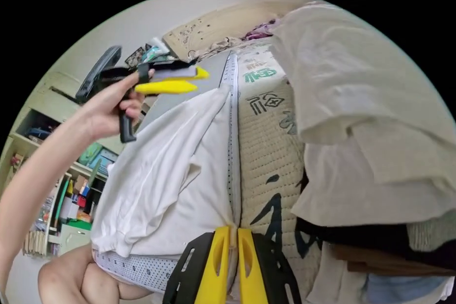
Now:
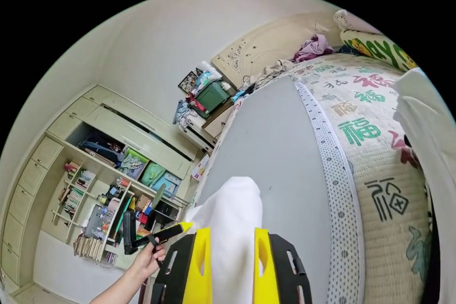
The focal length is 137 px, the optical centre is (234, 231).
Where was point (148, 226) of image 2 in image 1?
[87, 209]
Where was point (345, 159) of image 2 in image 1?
[236, 90]
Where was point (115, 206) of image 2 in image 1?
[54, 191]
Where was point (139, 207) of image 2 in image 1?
[76, 189]
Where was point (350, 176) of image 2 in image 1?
[234, 97]
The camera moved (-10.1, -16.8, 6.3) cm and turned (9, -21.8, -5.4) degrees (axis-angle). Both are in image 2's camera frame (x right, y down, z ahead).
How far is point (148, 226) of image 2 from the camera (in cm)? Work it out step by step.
Same point in image 1: (87, 209)
Lens distortion: too large to triangulate
Depth by eye ≈ 233.2 cm
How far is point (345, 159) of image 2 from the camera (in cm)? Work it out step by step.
Same point in image 1: (236, 90)
Lens distortion: too large to triangulate
Depth by eye ≈ 21.4 cm
